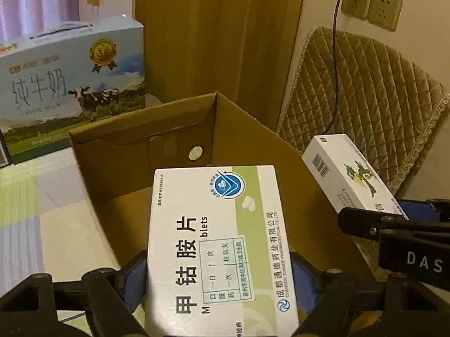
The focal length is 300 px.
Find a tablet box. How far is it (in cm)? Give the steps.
Location: (219, 245)
Opposite edges: (147, 253), (289, 256)
Apparent size = sqrt((289 - 147)**2 + (256 - 253)**2) = 142 px
Real size ~ 6.9 cm
Depth = focal length * real size / apparent size = 300 * 6.9 / 142 = 14.6 cm
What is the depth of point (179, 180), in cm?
16.5
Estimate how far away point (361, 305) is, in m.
0.084
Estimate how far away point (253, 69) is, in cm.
81.5
